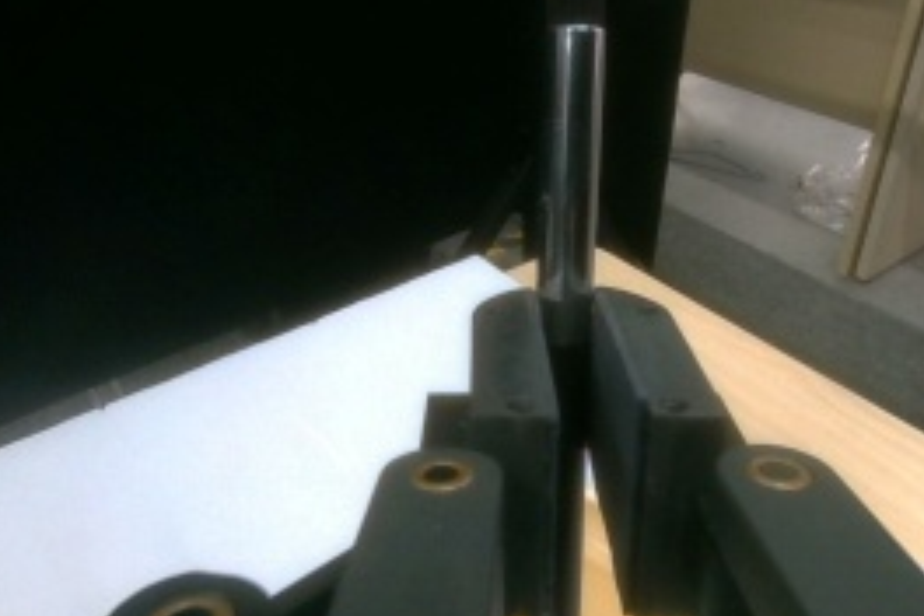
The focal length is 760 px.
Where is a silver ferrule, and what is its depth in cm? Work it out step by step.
Pixel: (579, 40)
Edge pixels: (564, 341), (578, 26)
Size in pixels = √((578 - 564)² + (341 - 26)²) = 315 px
True size ≈ 3.5 cm
Distance from the camera = focal length · true size / size in pixels = 760 · 3.5 / 315 = 8.4 cm
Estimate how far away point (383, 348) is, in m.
0.441
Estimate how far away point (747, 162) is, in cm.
225.1
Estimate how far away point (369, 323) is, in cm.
46.1
